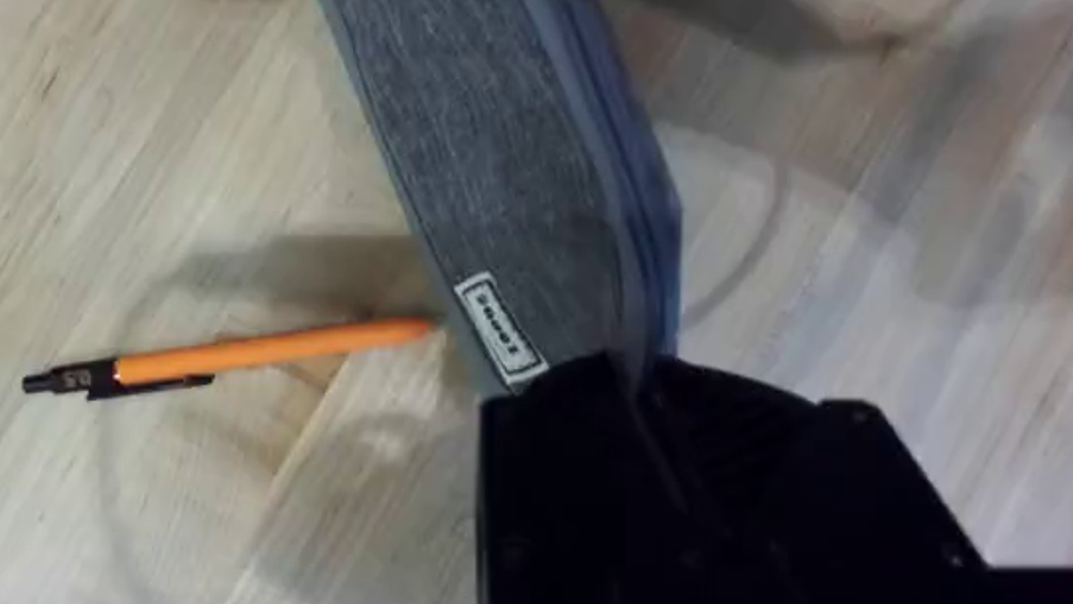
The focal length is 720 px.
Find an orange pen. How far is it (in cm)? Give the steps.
Location: (176, 368)
Endpoints: (25, 390), (427, 333)
Apparent size = √((427 - 25)² + (390 - 333)²) = 406 px
Physical size ≈ 14.5 cm
Depth = focal length · physical size / apparent size = 720 · 14.5 / 406 = 25.7 cm
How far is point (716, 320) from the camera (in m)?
0.28
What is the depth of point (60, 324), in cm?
26.4
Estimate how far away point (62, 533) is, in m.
0.26
